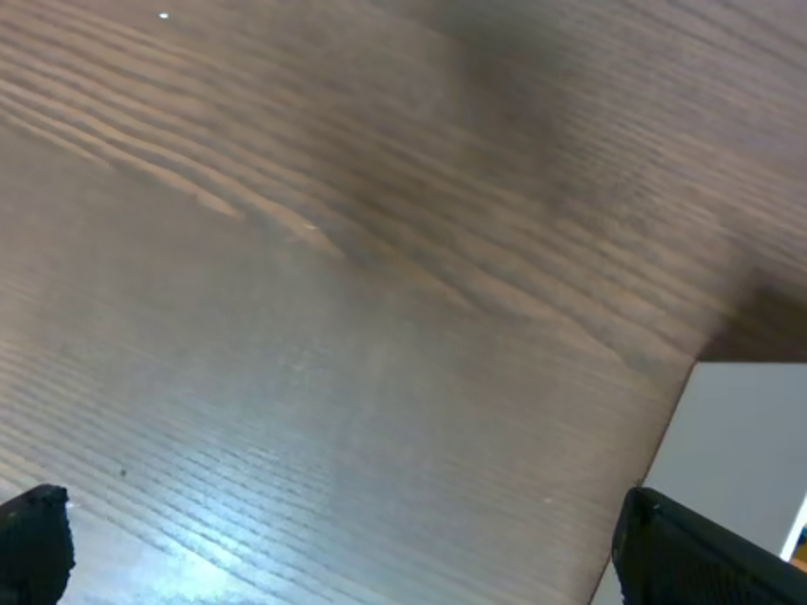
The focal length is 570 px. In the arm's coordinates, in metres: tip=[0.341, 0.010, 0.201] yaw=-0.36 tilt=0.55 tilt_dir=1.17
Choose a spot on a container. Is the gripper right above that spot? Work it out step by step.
Container: at (767, 440)
Spot straight below the gripper: (321, 419)
Gap right in the image ≈ 0.184 m
Gap up in the image ≈ -0.001 m
Image right, in the arm's axes = (cos(yaw), sin(yaw)) = (cos(-0.36), sin(-0.36)) = (0.936, -0.352)
Image up, in the arm's axes = (-sin(yaw), cos(yaw)) = (0.352, 0.936)
Move = gap right × image right + gap up × image up = 0.184 × (0.936, -0.352) + (-0.001) × (0.352, 0.936) = (0.172, -0.066) m
Target = tip + move = (0.341, 0.010) + (0.172, -0.066) = (0.513, -0.056) m
Distance to move = √(0.172² + (-0.066)²) = 0.184 m
Lined up (within 0.02 m)? 0.184 ≥ 0.02, so no
